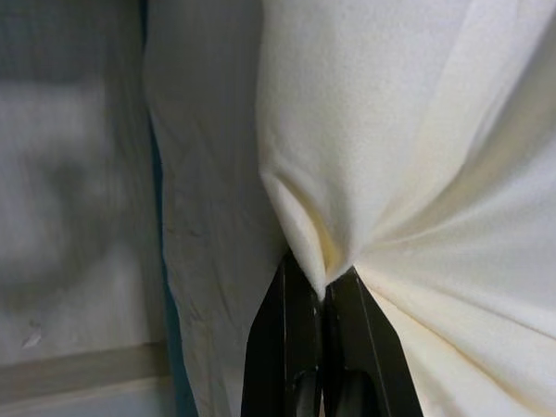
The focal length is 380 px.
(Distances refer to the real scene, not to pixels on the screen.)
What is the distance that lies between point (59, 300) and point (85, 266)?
0.06m

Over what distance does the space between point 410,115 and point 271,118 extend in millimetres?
26

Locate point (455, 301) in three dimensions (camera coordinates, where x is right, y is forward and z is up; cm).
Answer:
(5.5, 11.6, -2.9)

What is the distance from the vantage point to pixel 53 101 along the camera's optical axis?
430mm

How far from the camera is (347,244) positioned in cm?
9.3

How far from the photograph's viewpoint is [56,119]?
17.17 inches

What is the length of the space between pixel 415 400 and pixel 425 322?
0.151 ft

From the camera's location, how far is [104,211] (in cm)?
47.8

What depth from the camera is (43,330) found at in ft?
1.66

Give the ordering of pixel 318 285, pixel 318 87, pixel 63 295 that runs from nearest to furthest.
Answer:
pixel 318 87
pixel 318 285
pixel 63 295

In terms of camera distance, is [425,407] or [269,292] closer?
[269,292]

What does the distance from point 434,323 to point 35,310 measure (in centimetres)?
54.1

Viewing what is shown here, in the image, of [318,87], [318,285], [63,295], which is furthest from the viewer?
[63,295]

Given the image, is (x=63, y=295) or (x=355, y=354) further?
(x=63, y=295)

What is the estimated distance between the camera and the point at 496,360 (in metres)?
0.12

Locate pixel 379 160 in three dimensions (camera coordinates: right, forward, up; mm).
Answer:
(23, 85, 11)

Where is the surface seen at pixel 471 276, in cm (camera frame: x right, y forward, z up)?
(6.0, 11.7, -2.1)

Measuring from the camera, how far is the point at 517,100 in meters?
0.09

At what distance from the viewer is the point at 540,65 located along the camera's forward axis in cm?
8.0

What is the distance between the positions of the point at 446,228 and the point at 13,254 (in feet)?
1.73

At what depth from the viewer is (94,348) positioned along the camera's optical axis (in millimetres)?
531

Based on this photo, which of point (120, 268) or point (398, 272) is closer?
point (398, 272)
